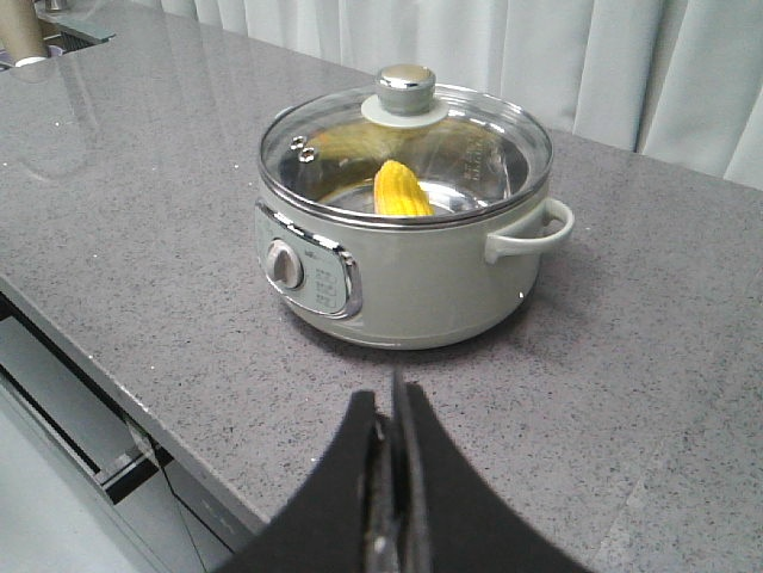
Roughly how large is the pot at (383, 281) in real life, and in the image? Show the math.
Physical span ≈ 24.4 cm
Edges: (264, 271), (551, 150)
Span in the image = √((551 − 264)² + (271 − 150)²) = 311 px
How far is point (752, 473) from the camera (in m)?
0.393
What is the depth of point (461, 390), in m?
0.452
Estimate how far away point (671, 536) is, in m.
0.361
